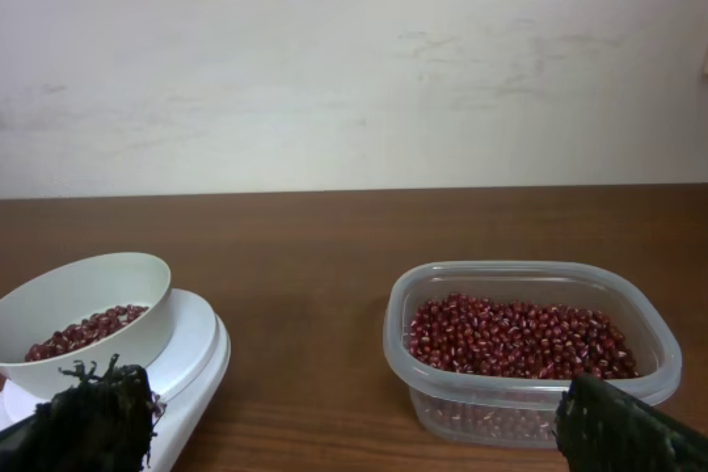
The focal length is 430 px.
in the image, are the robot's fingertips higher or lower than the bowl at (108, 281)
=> The robot's fingertips are lower in the image.
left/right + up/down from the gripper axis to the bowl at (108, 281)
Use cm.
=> Move the gripper 20.6 cm left and 10.4 cm down.
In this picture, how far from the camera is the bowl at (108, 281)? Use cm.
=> I'd say 34.1 cm.
